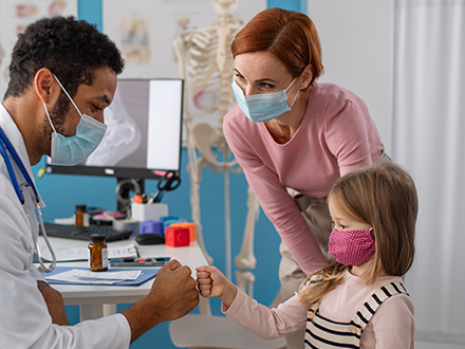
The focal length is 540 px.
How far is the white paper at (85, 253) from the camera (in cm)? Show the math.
Opposite edges: (41, 256), (137, 250)
Real size ≈ 31.8 cm
Size in the image = √((137 − 41)² + (256 − 250)²) = 96 px
Distance = focal length × real size ÷ size in the image = 540 × 31.8 ÷ 96 = 178.9 cm
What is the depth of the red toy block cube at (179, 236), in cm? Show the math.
Opposite edges: (164, 236), (190, 236)
Real size ≈ 9.2 cm
Size in the image = 190 − 164 = 26 px
Distance = focal length × real size ÷ size in the image = 540 × 9.2 ÷ 26 = 191.1 cm
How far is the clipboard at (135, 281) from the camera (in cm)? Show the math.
Opposite edges: (44, 276), (155, 276)
Real size ≈ 31.0 cm
Size in the image = 155 − 44 = 111 px
Distance = focal length × real size ÷ size in the image = 540 × 31.0 ÷ 111 = 150.8 cm
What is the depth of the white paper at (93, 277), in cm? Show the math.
Opposite edges: (45, 276), (138, 277)
Real size ≈ 25.5 cm
Size in the image = √((138 − 45)² + (277 − 276)²) = 93 px
Distance = focal length × real size ÷ size in the image = 540 × 25.5 ÷ 93 = 148.1 cm
